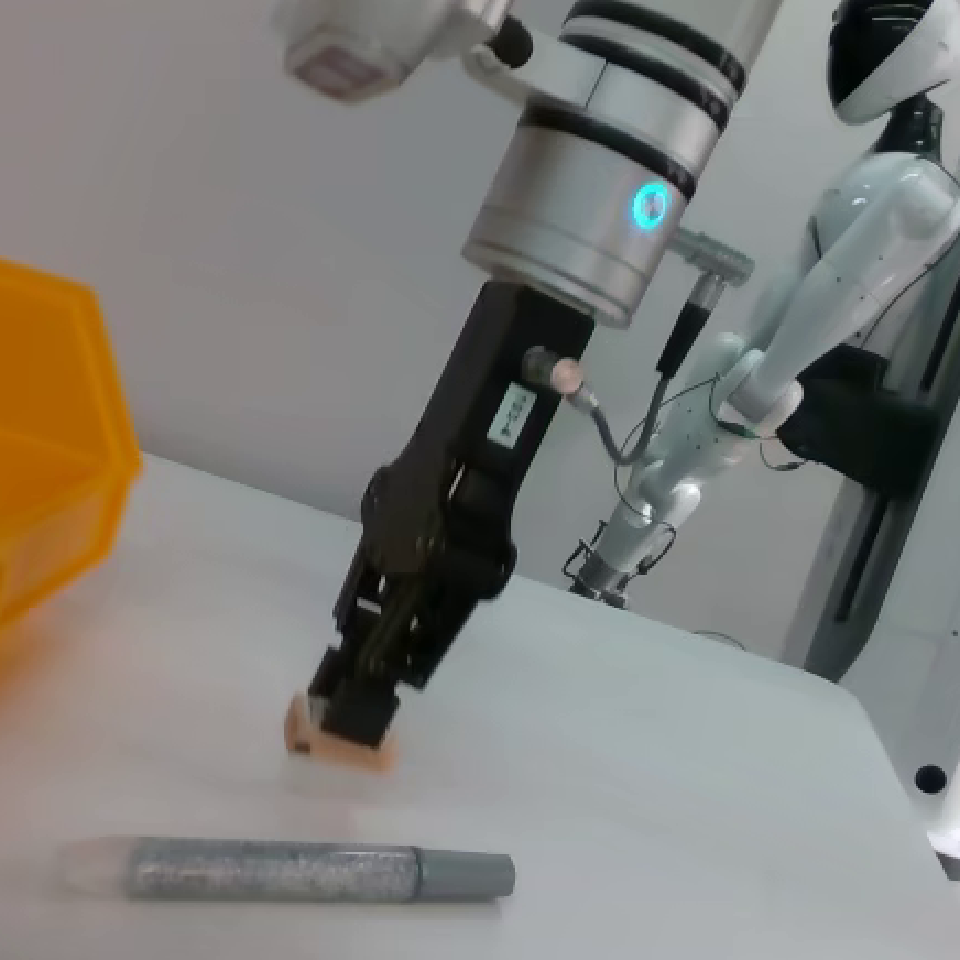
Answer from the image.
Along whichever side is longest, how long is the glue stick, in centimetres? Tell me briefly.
Around 12.8 centimeters, longest side.
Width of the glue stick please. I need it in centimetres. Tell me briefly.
My estimate is 1.5 centimeters.
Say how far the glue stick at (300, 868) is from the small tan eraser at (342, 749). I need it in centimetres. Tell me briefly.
Roughly 7.5 centimeters.
